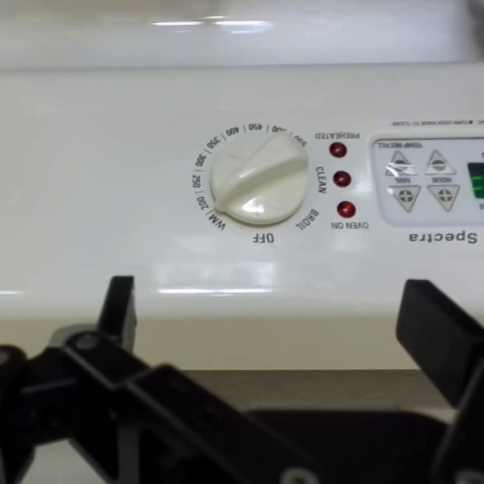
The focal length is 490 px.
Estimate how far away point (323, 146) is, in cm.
27.1
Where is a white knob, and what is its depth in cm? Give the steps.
Pixel: (261, 165)
Endpoints: (211, 182), (307, 176)
Apparent size = √((307 - 211)² + (182 - 176)²) = 96 px
True size ≈ 5.0 cm
Depth = focal length · true size / apparent size = 490 · 5.0 / 96 = 25.5 cm
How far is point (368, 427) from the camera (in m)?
0.090
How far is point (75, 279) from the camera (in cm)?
25.1
